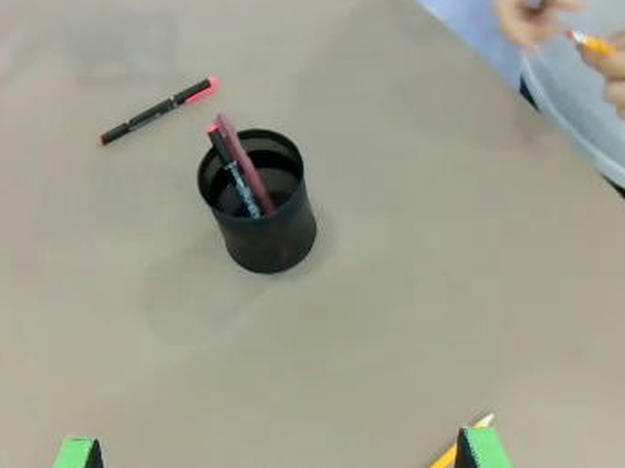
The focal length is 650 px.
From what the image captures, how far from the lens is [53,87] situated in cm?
69.6

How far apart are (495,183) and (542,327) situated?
14.1 cm

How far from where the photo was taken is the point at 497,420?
485 mm

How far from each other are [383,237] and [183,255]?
0.18 metres

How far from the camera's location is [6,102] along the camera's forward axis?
2.287ft

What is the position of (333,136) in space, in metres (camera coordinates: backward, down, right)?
(-0.623, -0.093, 0.020)

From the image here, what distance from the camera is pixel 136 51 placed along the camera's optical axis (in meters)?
0.71

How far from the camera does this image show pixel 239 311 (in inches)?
21.60

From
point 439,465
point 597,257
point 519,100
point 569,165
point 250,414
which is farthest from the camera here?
point 519,100

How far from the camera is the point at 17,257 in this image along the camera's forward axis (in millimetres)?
597

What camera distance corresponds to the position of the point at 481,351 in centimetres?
51.2

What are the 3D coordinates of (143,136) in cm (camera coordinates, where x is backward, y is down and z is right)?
(-64.7, -10.0, -17.1)

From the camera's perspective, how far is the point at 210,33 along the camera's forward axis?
0.71 meters

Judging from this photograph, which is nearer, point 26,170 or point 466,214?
point 466,214

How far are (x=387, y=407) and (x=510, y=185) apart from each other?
0.23m

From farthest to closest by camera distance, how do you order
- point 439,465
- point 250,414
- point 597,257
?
1. point 597,257
2. point 250,414
3. point 439,465

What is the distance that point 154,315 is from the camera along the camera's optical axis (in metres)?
0.56

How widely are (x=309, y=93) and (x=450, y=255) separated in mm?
223

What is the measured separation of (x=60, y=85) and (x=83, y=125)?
0.08 m

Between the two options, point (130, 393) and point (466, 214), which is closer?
point (130, 393)

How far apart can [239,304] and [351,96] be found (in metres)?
0.24

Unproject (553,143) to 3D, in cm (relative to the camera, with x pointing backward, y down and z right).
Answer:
(-59.5, -8.7, 23.1)

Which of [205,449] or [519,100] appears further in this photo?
[519,100]
